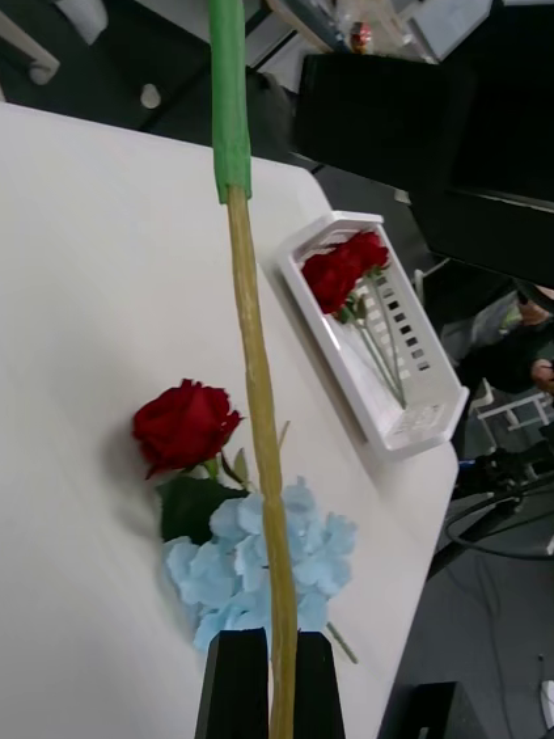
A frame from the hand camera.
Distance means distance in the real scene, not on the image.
Prompt: Could you work out the distance between the spot at x=172, y=68 and the spot at x=418, y=650? Answer in a sentence.
Response: A string stretched from the spot at x=172, y=68 to the spot at x=418, y=650 would measure 2.84 meters.

Prompt: depth from camera for the spot at x=392, y=229
Answer in a sentence.
Response: In this image, the depth of the spot at x=392, y=229 is roughly 4.72 meters.

Prompt: I'd like to know which is nearer the camera: the spot at x=465, y=720 or the spot at x=204, y=94. Answer in a sentence.
Response: Of the spot at x=465, y=720 and the spot at x=204, y=94, the camera is closer to the spot at x=465, y=720.

